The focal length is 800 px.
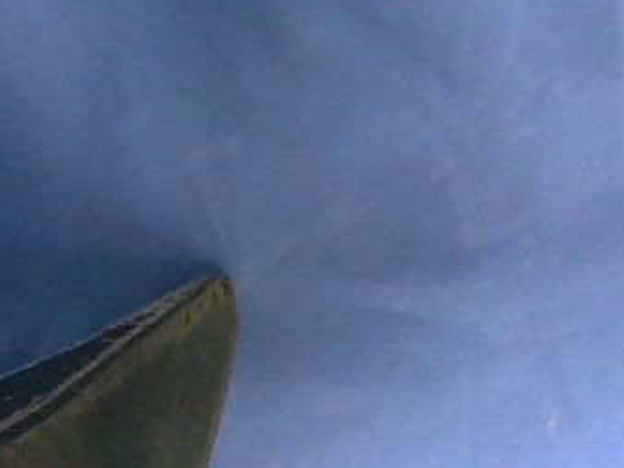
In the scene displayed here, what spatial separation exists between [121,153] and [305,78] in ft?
0.109

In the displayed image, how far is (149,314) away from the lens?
0.127m

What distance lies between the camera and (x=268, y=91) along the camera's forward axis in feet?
0.472

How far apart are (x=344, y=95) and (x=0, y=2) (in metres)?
0.056

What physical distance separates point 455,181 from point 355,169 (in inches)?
0.86

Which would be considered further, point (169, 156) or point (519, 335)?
point (519, 335)

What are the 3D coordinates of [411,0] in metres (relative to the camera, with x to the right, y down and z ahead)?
(0.018, -0.043, 0.146)

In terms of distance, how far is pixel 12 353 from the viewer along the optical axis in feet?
0.480

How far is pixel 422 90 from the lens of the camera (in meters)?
0.152

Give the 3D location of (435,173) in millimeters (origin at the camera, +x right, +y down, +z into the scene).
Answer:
(25, -12, 159)

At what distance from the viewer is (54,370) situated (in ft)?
0.350

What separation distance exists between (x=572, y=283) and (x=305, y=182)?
69 mm

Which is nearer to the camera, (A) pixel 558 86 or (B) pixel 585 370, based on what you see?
(A) pixel 558 86

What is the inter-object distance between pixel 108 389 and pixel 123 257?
0.146 ft

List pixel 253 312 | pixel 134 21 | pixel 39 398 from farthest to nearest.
pixel 253 312 > pixel 134 21 > pixel 39 398

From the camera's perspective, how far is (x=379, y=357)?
0.168 metres

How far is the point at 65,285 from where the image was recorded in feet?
0.475

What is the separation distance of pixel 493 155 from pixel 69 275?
0.267 feet

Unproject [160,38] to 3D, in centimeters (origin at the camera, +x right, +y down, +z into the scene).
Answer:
(-2.4, -3.2, 13.6)

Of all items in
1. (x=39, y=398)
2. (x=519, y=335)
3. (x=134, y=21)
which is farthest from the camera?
(x=519, y=335)

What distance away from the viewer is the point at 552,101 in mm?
161

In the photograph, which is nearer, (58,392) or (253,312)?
(58,392)

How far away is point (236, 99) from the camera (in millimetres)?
143
